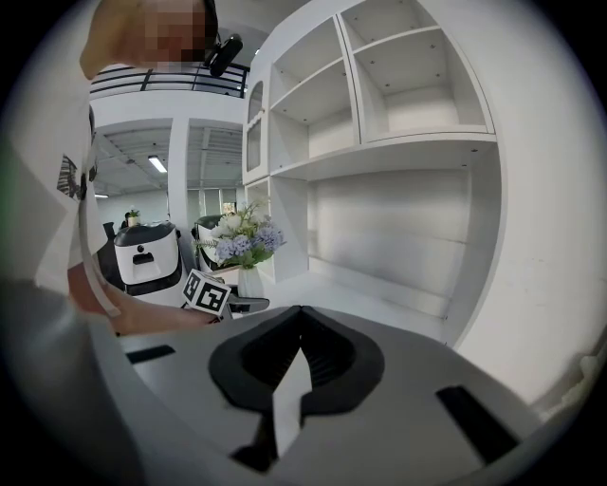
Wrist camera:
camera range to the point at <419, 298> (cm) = 41.5
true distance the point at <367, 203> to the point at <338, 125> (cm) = 38.3
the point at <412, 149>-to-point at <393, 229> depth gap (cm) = 25.9
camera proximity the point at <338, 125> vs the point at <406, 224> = point at <406, 224>
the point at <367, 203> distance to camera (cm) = 56.6
